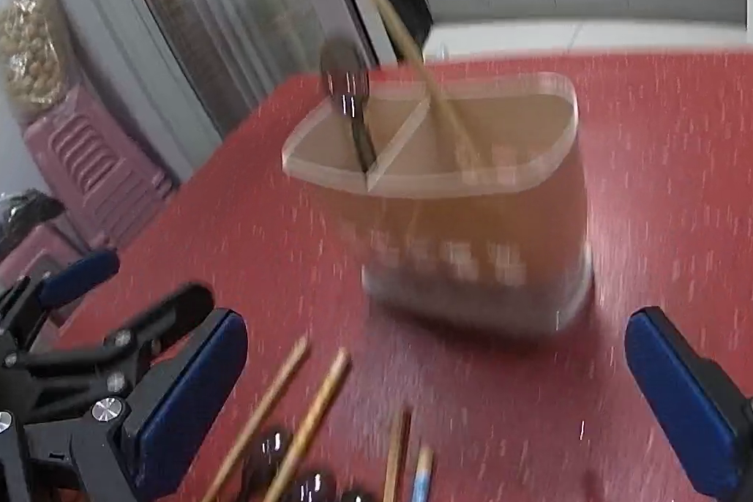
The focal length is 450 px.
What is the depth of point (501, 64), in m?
0.550
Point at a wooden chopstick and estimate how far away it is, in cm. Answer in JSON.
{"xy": [298, 353], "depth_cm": 29.6}
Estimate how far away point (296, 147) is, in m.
0.253
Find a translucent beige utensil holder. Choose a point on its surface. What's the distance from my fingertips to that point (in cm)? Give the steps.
Where the fingertips would meet: pixel (437, 308), depth ~ 12.9 cm
Translucent beige utensil holder: pixel (484, 247), depth ~ 21.0 cm
Forward = object depth - fingertip depth = 21.0 - 12.9 = 8.1 cm
Right of the fingertips ~ 2.3 cm
Down from the fingertips ~ -0.7 cm
Distance = sqrt(forward**2 + right**2 + down**2) = sqrt(8.1**2 + 2.3**2 + (-0.7)**2) = 8.4 cm
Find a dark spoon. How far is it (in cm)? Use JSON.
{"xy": [269, 448], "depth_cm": 24.1}
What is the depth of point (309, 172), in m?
0.229
